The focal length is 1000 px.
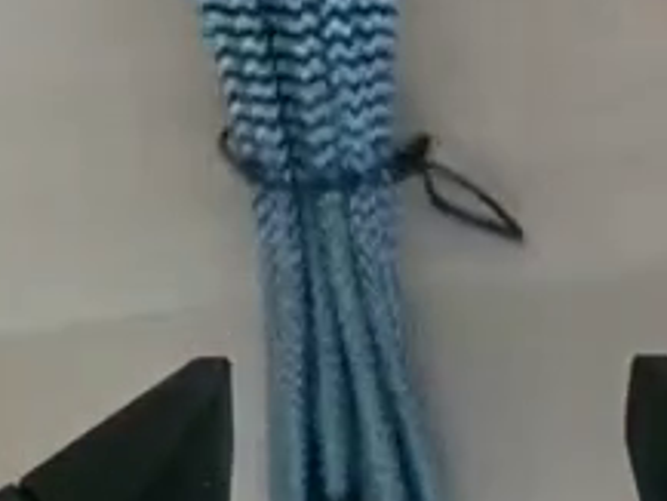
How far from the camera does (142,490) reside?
0.075m

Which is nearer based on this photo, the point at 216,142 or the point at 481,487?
the point at 216,142

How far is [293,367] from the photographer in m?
0.141

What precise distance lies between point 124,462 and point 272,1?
60 millimetres

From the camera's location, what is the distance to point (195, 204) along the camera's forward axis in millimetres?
140

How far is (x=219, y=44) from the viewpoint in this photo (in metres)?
0.119

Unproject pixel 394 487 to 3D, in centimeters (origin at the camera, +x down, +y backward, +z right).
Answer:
(3.5, -14.7, 0.9)

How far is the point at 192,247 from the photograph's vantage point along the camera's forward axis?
14.3 cm

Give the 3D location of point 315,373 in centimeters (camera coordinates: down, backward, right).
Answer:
(1.7, -14.1, -0.3)

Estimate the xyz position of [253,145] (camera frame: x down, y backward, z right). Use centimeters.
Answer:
(-1.3, -12.5, -1.0)

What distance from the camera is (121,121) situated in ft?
0.445

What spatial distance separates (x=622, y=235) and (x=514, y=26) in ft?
0.109

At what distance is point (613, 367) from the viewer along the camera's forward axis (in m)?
0.146

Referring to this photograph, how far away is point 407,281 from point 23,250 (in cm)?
5.6

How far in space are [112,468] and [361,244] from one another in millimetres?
59

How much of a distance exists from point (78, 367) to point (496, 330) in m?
0.064

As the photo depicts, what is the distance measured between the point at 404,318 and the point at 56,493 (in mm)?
74

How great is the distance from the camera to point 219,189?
0.139m

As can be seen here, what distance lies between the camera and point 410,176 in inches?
5.27
